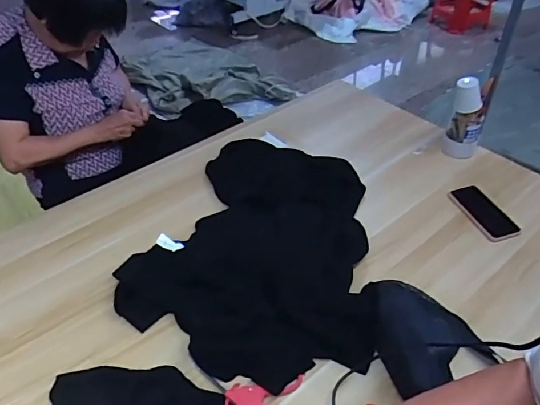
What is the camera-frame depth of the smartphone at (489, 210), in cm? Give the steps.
Opposite edges: (457, 188), (509, 237)
Actual size parallel to the image plane ≈ 15.6 cm
Size in the image = √((509 − 457)² + (237 − 188)²) = 71 px
Focal length ≈ 450 px
Distance from the camera = focal length × actual size ÷ size in the image = 450 × 15.6 ÷ 71 = 98.9 cm
